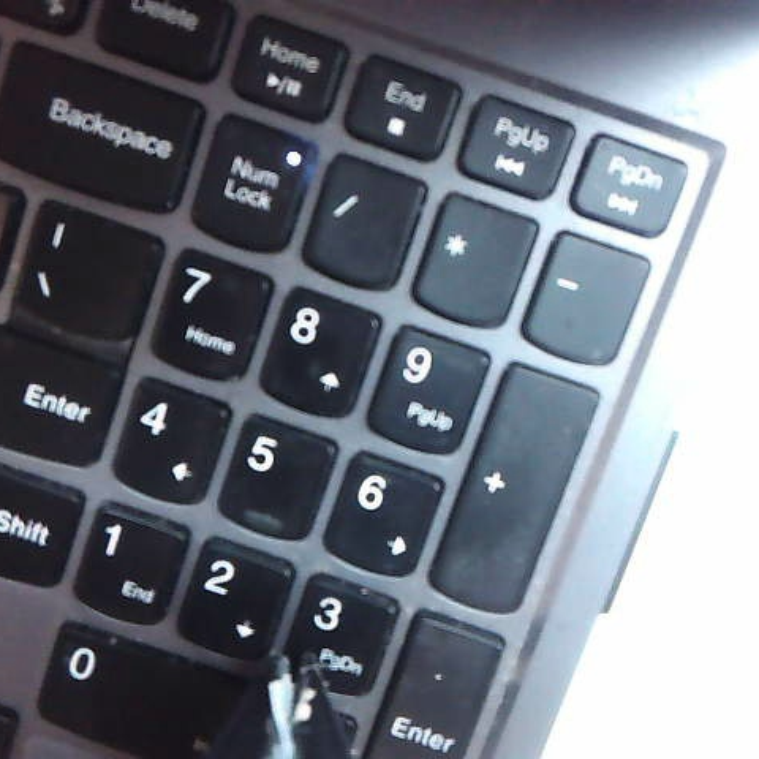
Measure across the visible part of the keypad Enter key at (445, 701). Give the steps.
True size ≈ 1.3 cm
Endpoints: (393, 682), (479, 714)
Size in pixels = √((479 - 393)² + (714 - 682)²) = 92 px
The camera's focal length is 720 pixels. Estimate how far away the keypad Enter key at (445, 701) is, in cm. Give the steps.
Distance from the camera = focal length × true size / size in pixels = 720 × 1.3 / 92 = 10.2 cm
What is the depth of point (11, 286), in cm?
9.9
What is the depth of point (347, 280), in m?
0.098
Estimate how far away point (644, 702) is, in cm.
12.4
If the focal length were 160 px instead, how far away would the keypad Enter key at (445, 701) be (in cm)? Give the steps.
Distance from the camera = focal length × true size / size in pixels = 160 × 1.3 / 92 = 2.3 cm
